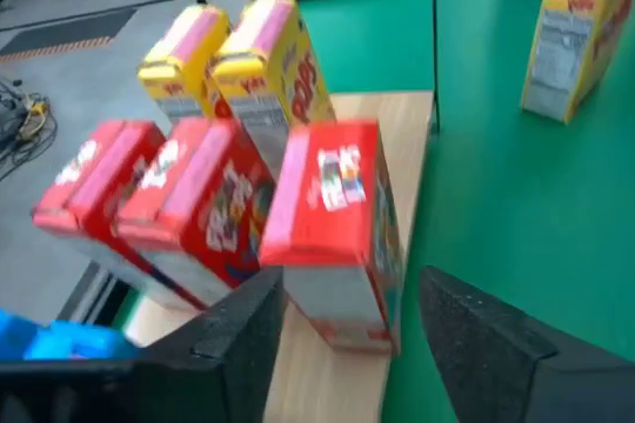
tool tip to the yellow carton at x=579, y=27: 291 millimetres
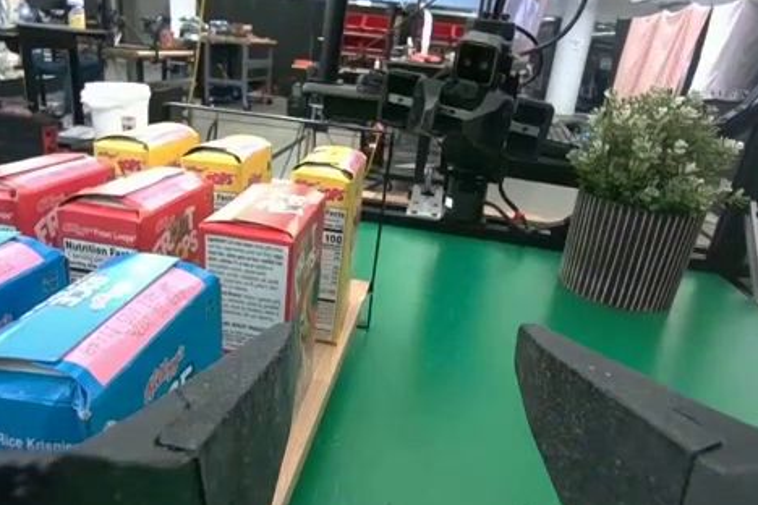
tool tip to the yellow carton at x=329, y=170: 232 millimetres
